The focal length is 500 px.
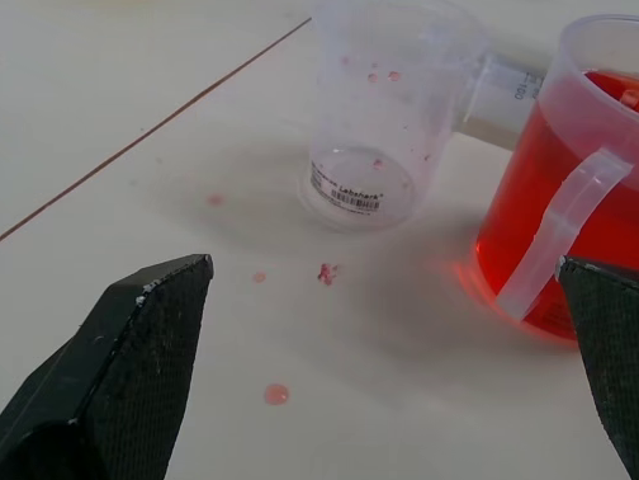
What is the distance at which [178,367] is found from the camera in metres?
0.082

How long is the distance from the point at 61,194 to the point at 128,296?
18.2 centimetres

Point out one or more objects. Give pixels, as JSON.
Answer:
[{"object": "small cup", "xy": [386, 106]}]

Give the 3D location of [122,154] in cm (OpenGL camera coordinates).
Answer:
(-9.9, 4.3, -25.3)

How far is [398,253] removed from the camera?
228mm

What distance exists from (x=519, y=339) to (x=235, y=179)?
0.491 ft

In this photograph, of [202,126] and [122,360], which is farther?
[202,126]

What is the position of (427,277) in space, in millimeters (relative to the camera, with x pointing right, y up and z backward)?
(48, -17, -219)

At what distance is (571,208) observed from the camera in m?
0.152

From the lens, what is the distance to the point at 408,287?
0.700 feet

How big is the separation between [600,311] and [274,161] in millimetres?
198

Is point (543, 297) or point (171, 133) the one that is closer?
point (543, 297)

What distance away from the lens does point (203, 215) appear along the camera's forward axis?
229 mm

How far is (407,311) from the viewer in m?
0.204

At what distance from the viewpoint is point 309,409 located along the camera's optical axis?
16.9 centimetres

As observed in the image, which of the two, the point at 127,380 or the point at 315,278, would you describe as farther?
the point at 315,278

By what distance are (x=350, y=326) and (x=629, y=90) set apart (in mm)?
155

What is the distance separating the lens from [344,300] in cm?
20.4
